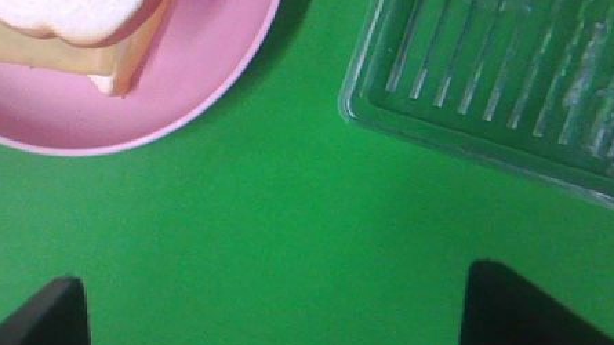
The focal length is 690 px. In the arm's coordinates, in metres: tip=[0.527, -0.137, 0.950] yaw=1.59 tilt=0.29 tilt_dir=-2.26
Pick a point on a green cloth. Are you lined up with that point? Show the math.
Green cloth: pixel (271, 255)
Spot straight below the gripper: (350, 132)
Offset right in the image ~ -0.036 m
Offset up in the image ~ -0.061 m
Image right, in the arm's axes = (cos(yaw), sin(yaw)) = (cos(1.59), sin(1.59)) = (-0.019, 1.000)
Image up, in the arm's axes = (-sin(yaw), cos(yaw)) = (-1.000, -0.019)
Move = offset right * image right + offset up * image up = -0.036 * (-0.019, 1.000) + (-0.061) * (-1.000, -0.019) = (0.062, -0.035) m
New position = tip + move = (0.527, -0.137) + (0.062, -0.035) = (0.589, -0.172) m
Distance to move = sqrt(0.062**2 + (-0.035)**2) = 0.071 m
Lined up (within 0.02 m)? 0.071 >= 0.02, so no
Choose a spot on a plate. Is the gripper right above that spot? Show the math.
Plate: pixel (29, 109)
Spot straight below the gripper: (350, 132)
Offset right in the image ~ -0.154 m
Offset up in the image ~ 0.007 m
Image right, in the arm's axes = (cos(yaw), sin(yaw)) = (cos(1.59), sin(1.59)) = (-0.019, 1.000)
Image up, in the arm's axes = (-sin(yaw), cos(yaw)) = (-1.000, -0.019)
Move = offset right * image right + offset up * image up = -0.154 * (-0.019, 1.000) + 0.007 * (-1.000, -0.019) = (-0.004, -0.154) m
New position = tip + move = (0.527, -0.137) + (-0.004, -0.154) = (0.523, -0.291) m
Distance to move = sqrt((-0.004)**2 + (-0.154)**2) = 0.154 m
Lined up (within 0.02 m)? 0.154 >= 0.02, so no
